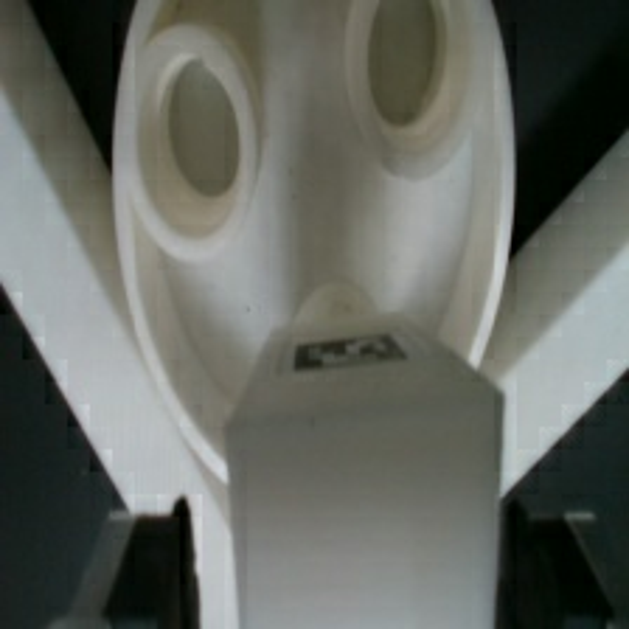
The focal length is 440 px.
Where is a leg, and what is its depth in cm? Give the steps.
Pixel: (360, 464)
Opposite edges: (228, 464), (498, 464)
Apparent size = 498 - 228 = 270 px
Real size ≈ 3.6 cm
Distance from the camera = focal length * real size / apparent size = 440 * 3.6 / 270 = 5.9 cm
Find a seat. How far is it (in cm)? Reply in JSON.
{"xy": [282, 268], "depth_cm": 13.9}
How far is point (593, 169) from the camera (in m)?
0.15
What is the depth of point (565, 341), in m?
0.13
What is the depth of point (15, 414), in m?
0.15
